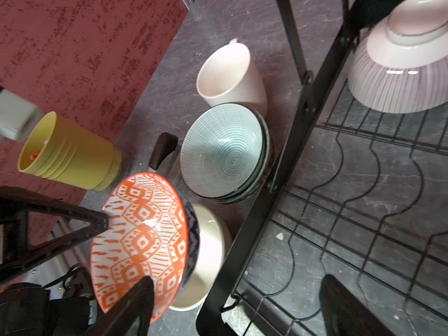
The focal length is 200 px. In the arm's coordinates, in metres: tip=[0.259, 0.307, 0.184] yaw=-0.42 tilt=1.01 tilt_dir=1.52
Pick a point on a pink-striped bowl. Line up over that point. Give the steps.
Pink-striped bowl: at (414, 69)
Going straight down, the gripper lands at: (308, 280)
Gap right in the image ~ 0.136 m
Gap up in the image ~ 0.166 m
Image right, in the arm's axes = (cos(yaw), sin(yaw)) = (cos(-0.42), sin(-0.42)) = (0.913, -0.408)
Image up, in the arm's axes = (-sin(yaw), cos(yaw)) = (0.408, 0.913)
Move = gap right * image right + gap up * image up = 0.136 * (0.913, -0.408) + 0.166 * (0.408, 0.913) = (0.192, 0.096) m
Goal = tip + move = (0.259, 0.307) + (0.192, 0.096) = (0.451, 0.403) m
Distance to move = sqrt(0.192**2 + 0.096**2) = 0.215 m
Already lined up (within 0.02 m)? 0.215 >= 0.02, so no
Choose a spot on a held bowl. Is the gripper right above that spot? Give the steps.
Held bowl: at (142, 240)
Going straight down, the gripper lands at: (308, 280)
Gap right in the image ~ -0.140 m
Gap up in the image ~ 0.037 m
Image right, in the arm's axes = (cos(yaw), sin(yaw)) = (cos(-0.42), sin(-0.42)) = (0.913, -0.408)
Image up, in the arm's axes = (-sin(yaw), cos(yaw)) = (0.408, 0.913)
Move = gap right * image right + gap up * image up = -0.140 * (0.913, -0.408) + 0.037 * (0.408, 0.913) = (-0.113, 0.091) m
Goal = tip + move = (0.259, 0.307) + (-0.113, 0.091) = (0.146, 0.398) m
Distance to move = sqrt((-0.113)**2 + 0.091**2) = 0.145 m
Lined up (within 0.02 m)? 0.145 >= 0.02, so no
